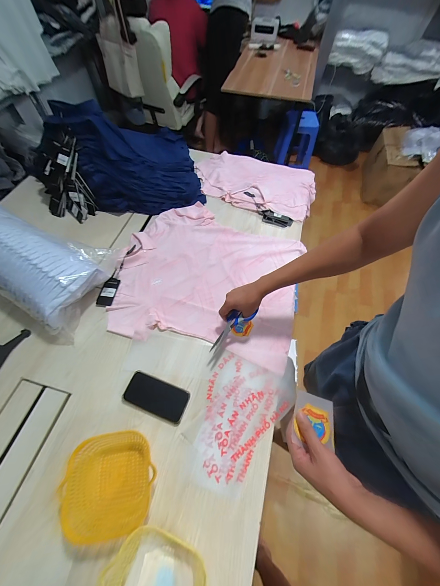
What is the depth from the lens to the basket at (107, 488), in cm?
47.9
